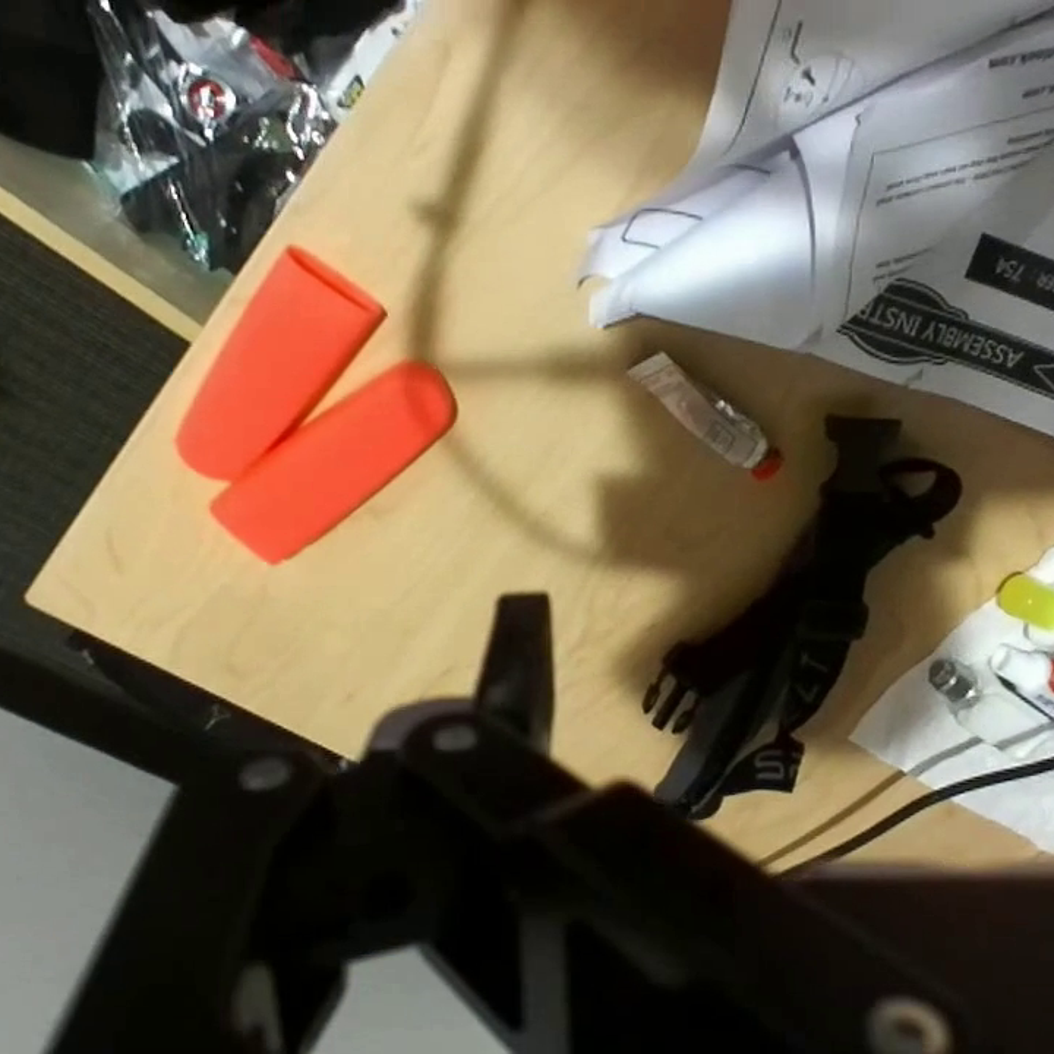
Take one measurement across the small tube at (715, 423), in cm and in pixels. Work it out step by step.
Real size ≈ 8.4 cm
Opposite edges: (636, 363), (778, 470)
Size in the image = √((778 - 636)² + (470 - 363)²) = 178 px
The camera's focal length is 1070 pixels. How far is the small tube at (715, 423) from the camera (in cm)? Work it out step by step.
Depth = focal length · real size / size in the image = 1070 · 8.4 / 178 = 50.5 cm
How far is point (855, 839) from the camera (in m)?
0.643
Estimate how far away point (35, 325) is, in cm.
121.1
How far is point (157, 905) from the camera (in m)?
0.089
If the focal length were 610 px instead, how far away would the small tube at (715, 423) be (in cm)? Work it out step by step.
Depth = focal length · real size / size in the image = 610 · 8.4 / 178 = 28.8 cm
